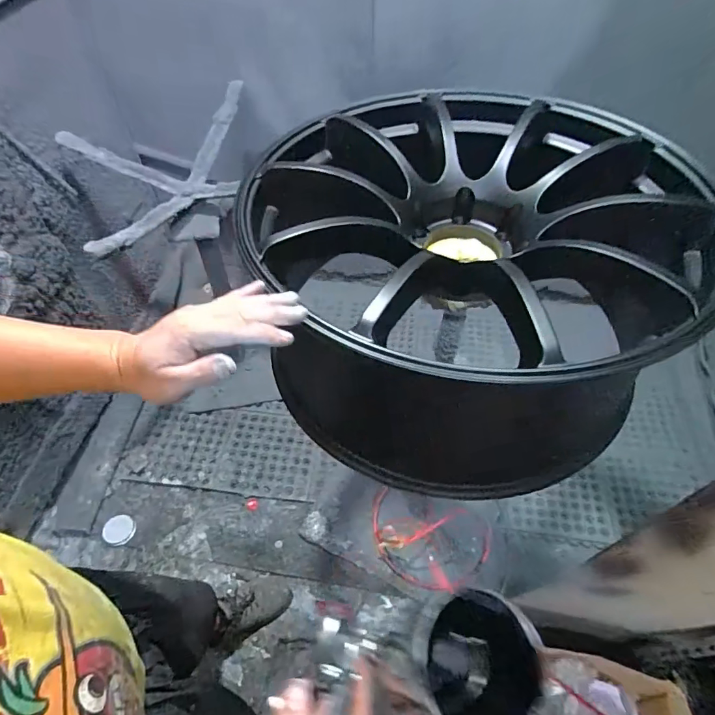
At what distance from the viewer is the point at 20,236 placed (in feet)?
3.787

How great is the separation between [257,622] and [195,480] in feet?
1.622

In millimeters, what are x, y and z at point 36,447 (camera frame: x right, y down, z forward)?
(-982, 278, 1327)

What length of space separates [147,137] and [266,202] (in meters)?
1.278

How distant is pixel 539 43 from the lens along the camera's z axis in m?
1.387

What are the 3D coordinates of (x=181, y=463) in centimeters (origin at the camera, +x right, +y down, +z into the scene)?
(-60.2, 36.6, 148.6)

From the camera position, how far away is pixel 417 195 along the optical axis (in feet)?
2.205

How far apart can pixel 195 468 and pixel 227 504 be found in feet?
0.592

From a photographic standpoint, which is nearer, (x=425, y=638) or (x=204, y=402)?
(x=425, y=638)

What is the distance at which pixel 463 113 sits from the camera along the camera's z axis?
0.776m

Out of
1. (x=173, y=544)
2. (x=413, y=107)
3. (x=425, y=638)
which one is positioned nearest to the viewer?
(x=425, y=638)

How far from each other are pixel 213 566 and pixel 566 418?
1.123m

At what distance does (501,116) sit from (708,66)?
3.426ft

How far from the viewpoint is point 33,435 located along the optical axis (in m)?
1.314

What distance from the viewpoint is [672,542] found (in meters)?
0.573

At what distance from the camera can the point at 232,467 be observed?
1476 millimetres

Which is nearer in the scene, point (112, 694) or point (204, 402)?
point (112, 694)

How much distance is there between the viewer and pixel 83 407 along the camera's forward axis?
4.935ft

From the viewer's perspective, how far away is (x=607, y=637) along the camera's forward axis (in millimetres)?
1097

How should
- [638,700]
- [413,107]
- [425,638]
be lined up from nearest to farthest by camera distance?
[425,638] → [413,107] → [638,700]

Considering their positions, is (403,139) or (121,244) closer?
(403,139)

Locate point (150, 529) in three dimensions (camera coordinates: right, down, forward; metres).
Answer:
(-0.652, 0.543, 1.355)

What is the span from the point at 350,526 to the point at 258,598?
1.060 feet
